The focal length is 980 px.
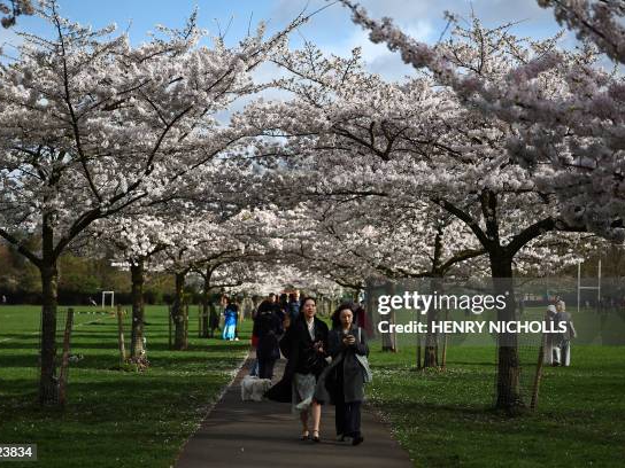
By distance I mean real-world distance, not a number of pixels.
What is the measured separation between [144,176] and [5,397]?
514 centimetres

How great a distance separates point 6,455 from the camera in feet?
32.3

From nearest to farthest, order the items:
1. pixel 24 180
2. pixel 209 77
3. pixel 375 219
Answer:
pixel 209 77
pixel 24 180
pixel 375 219

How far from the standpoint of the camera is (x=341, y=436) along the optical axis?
463 inches

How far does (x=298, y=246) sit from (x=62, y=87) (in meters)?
14.5

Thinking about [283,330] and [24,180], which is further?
[283,330]

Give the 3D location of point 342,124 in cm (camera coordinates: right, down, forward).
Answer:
(49, -176, 1573)

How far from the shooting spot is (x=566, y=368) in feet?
84.1

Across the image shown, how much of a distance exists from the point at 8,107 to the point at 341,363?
602cm

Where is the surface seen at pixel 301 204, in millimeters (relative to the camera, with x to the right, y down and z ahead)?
(-208, -557, 18639)

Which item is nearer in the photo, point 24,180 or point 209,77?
point 209,77

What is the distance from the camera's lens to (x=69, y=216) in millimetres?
15916

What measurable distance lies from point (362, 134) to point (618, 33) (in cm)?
938

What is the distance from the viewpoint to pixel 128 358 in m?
24.5

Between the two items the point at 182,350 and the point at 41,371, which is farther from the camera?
the point at 182,350

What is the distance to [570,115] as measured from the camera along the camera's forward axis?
7477 mm

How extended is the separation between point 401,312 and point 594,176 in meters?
33.3

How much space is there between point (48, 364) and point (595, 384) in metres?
11.4

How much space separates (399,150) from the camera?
16.5m

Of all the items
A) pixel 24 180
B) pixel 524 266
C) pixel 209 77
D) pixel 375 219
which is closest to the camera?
pixel 209 77

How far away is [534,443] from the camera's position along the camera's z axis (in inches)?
463

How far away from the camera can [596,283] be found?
67.0 m

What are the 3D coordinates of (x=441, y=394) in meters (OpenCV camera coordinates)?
(2.36, 2.93, 17.97)
